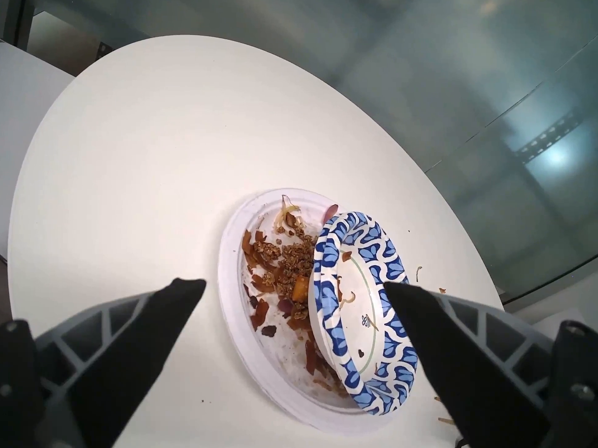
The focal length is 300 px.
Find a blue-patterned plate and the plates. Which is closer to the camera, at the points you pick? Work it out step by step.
Blue-patterned plate: at (356, 309), depth ≈ 31.7 cm
Plates: at (321, 295), depth ≈ 21.0 cm
Depths: 21.0 < 31.7
Closer to the camera: plates
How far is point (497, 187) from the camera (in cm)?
109.8
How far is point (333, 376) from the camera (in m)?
0.259
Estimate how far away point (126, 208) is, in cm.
23.6
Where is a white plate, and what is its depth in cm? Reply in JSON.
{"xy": [230, 279], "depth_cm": 24.0}
